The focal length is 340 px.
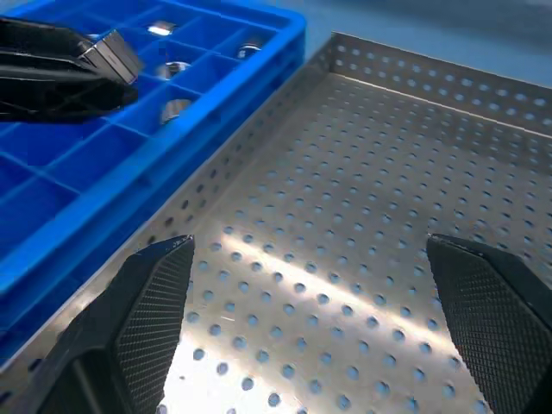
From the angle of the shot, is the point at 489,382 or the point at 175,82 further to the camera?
the point at 175,82

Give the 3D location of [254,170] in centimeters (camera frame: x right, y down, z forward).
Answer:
(-1.5, -3.2, 29.3)

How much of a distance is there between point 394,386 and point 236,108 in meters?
0.234

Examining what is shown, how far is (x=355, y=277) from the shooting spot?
0.760 ft

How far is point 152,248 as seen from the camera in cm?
8.5

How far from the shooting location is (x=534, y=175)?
11.79 inches

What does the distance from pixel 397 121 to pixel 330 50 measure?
0.353 feet

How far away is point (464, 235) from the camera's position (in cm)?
25.8

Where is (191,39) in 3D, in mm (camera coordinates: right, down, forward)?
(-85, -176, 352)

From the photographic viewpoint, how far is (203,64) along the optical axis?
12.62 inches

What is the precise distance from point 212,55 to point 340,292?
248 millimetres

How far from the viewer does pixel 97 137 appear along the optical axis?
9.87 inches

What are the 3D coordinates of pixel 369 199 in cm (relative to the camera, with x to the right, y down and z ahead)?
(8.0, -0.6, 27.8)

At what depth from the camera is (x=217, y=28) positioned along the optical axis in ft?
1.169

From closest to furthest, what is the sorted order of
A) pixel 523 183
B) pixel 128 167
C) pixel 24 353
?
pixel 24 353, pixel 128 167, pixel 523 183

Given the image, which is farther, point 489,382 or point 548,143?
point 548,143

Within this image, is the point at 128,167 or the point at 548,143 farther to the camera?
the point at 548,143

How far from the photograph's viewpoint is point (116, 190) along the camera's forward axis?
196 mm

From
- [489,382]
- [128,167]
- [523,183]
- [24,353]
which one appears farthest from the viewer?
[523,183]

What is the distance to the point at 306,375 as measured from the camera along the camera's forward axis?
0.191m

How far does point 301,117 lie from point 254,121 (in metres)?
0.076

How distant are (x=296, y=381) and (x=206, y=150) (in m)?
0.181

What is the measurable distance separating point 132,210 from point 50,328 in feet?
0.269
